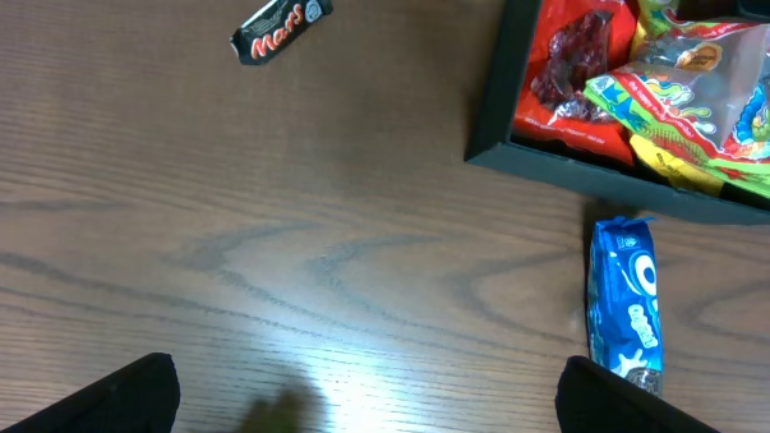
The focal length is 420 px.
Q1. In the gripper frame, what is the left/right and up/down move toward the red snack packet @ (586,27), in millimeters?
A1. right 158 mm / up 73 mm

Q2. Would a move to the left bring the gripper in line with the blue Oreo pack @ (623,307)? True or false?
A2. false

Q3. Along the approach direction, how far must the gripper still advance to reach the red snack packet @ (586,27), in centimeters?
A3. 25.4 cm

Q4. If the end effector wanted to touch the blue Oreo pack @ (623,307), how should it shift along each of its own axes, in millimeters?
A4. right 190 mm / down 111 mm / forward 175 mm

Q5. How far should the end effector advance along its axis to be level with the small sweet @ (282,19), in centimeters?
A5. 26.9 cm

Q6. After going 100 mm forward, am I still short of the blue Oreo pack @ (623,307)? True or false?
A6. true

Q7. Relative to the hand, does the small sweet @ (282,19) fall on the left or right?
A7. left

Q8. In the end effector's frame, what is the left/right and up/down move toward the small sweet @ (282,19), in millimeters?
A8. left 60 mm / up 78 mm

